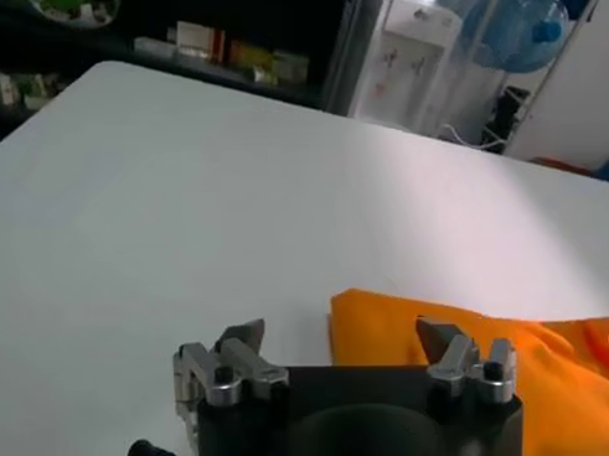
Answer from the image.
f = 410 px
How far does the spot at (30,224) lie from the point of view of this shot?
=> 11.4 inches
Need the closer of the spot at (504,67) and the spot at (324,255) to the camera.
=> the spot at (324,255)
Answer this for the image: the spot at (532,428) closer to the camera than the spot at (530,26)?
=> yes
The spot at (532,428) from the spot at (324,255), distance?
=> 7.3 inches
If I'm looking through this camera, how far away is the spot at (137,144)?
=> 15.8 inches
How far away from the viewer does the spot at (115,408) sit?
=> 8.2 inches
